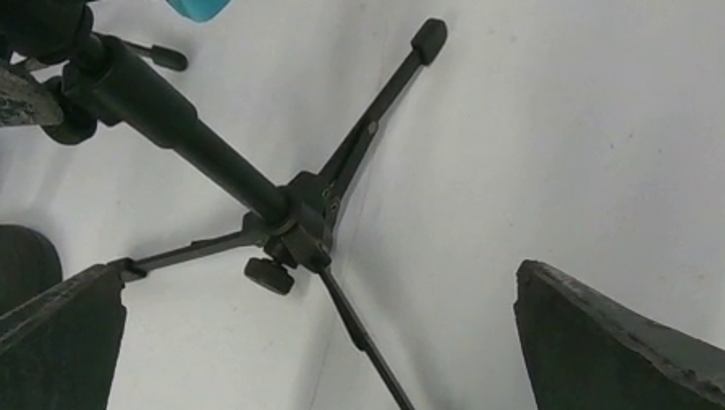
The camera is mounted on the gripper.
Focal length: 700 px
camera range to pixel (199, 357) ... 33.1 centimeters
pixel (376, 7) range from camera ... 37.8 centimeters
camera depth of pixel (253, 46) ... 40.5 centimeters
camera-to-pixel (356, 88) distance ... 36.0 centimeters
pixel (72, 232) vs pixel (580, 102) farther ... pixel (72, 232)
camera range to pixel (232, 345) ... 32.6 centimeters
